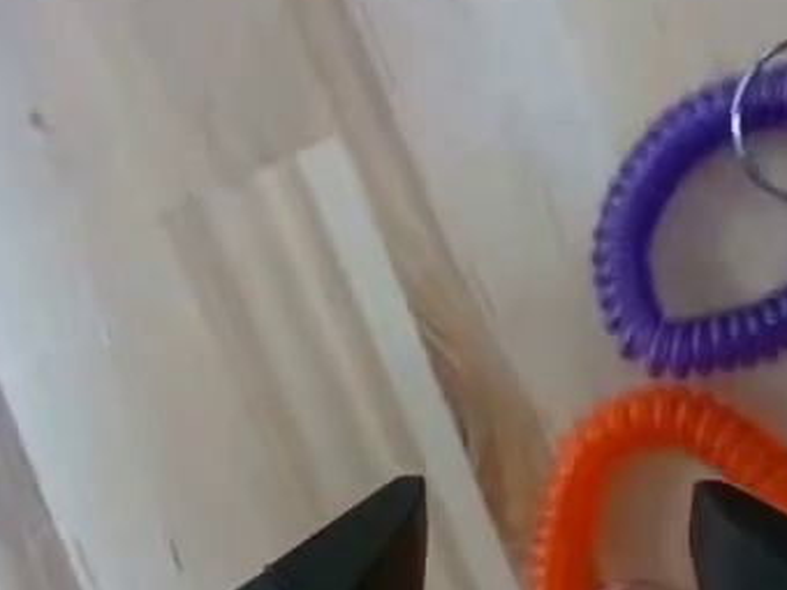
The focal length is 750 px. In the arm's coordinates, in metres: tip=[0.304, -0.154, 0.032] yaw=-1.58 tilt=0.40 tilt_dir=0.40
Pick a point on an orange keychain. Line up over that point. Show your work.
Orange keychain: at (663, 533)
Where the gripper would land: (586, 499)
Error right in the image ≈ 0.013 m
Error up in the image ≈ -0.006 m
Image right, in the arm's axes = (cos(yaw), sin(yaw)) = (cos(-1.58), sin(-1.58)) = (-0.009, -1.000)
Image up, in the arm's axes = (-sin(yaw), cos(yaw)) = (1.000, -0.009)
Move = error right * image right + error up * image up = 0.013 * (-0.009, -1.000) + (-0.006) * (1.000, -0.009) = (-0.006, -0.013) m
Target = tip + move = (0.304, -0.154) + (-0.006, -0.013) = (0.298, -0.167) m
Distance to move = sqrt((-0.006)^2 + (-0.013)^2) = 0.014 m
Lined up to begin with (within 0.02 m)? 0.014 < 0.02, so yes
